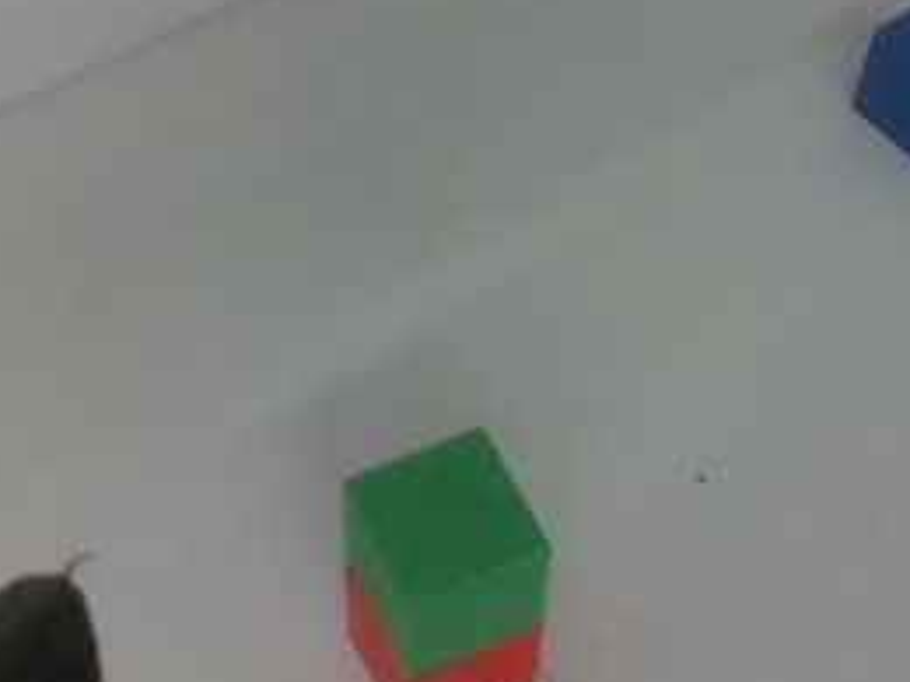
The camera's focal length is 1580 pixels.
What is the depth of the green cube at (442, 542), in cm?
52.2
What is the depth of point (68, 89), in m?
0.745
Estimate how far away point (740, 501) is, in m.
0.616
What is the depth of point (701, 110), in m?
0.745
